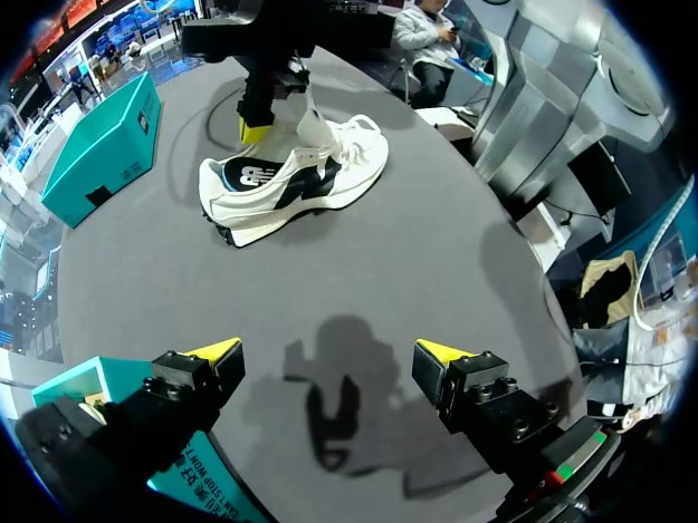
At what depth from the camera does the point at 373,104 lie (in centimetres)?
46.4

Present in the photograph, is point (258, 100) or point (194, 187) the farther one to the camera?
point (194, 187)

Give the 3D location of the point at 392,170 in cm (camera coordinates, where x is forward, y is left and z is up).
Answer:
(38.6, -7.7, 15.9)

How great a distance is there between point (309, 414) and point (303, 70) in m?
0.351

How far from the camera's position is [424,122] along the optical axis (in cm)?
46.1

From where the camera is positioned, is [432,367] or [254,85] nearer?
[432,367]

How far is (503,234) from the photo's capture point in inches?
14.39

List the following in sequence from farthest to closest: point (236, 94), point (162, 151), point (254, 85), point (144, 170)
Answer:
1. point (236, 94)
2. point (162, 151)
3. point (144, 170)
4. point (254, 85)

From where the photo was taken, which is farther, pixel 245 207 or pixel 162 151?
pixel 162 151

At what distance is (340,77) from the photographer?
0.511m

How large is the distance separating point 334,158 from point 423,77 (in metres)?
1.400

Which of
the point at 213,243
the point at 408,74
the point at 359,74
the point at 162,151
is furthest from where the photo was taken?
the point at 408,74

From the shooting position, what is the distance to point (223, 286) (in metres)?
0.283

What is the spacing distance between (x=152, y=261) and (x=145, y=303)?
7.0 centimetres

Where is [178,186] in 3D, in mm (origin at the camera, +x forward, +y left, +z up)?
(332, 310, 136)

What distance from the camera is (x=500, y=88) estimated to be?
1.531 feet

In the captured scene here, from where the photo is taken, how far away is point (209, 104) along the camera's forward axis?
43.2cm

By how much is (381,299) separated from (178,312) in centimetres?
28.1

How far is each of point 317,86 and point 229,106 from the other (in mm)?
229

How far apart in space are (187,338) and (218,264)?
11.4 cm

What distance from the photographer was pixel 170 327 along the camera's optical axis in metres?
0.250

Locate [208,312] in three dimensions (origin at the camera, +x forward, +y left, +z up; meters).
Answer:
(0.267, 0.185, -0.069)

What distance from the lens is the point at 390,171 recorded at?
0.385 metres
